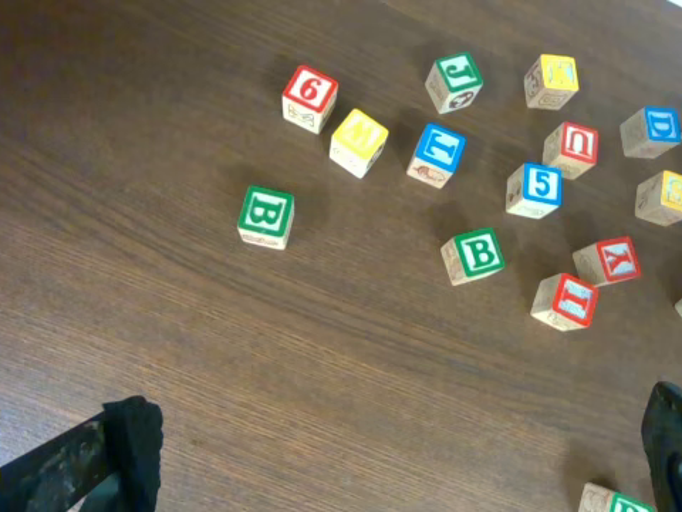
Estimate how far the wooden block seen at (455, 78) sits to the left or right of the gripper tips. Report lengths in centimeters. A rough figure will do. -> 5 centimeters right
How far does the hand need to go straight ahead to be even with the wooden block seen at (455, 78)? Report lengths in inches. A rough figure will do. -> about 12 inches
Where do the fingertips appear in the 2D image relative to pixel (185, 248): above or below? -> below
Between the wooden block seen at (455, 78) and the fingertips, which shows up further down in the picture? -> the fingertips
